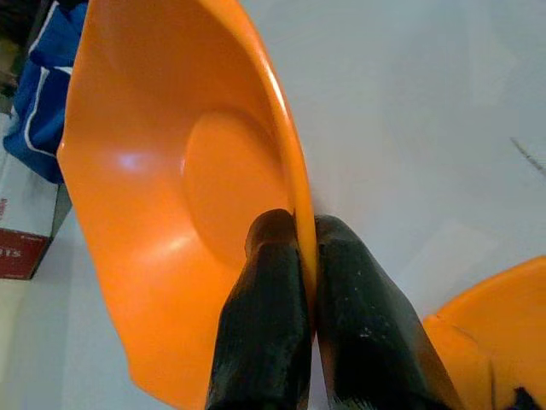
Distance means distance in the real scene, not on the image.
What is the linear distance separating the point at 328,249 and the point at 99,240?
0.20 metres

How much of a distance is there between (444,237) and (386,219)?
0.92 inches

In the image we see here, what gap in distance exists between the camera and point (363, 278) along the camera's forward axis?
2.49 inches

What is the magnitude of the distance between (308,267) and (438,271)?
6.3 centimetres

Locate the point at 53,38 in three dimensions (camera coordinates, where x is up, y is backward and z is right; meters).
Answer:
(0.254, -0.535, -0.343)

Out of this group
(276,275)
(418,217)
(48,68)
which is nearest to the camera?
(276,275)

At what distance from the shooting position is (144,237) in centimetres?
22.0

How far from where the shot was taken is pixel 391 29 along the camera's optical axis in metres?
0.16

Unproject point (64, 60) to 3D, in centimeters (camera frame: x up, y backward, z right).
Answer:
(21.5, -52.2, -31.8)

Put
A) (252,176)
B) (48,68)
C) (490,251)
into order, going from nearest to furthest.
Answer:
1. (490,251)
2. (252,176)
3. (48,68)

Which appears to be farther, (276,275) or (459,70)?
(459,70)

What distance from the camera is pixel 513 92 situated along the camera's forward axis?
4.46 inches

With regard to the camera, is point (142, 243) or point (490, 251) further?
point (142, 243)

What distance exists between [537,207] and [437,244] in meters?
0.03

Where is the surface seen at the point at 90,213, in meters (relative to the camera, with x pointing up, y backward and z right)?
(-0.008, -0.221, -0.117)

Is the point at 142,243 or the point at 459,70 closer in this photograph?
the point at 459,70

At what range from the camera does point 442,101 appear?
0.13m

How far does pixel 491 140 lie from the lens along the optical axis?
0.11 meters

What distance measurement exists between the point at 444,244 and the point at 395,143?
0.151ft

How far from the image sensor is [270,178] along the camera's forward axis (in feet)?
0.49

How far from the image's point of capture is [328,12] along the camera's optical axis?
194 mm

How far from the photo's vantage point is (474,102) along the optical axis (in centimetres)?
12.2

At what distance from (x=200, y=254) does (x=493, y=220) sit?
0.15 meters
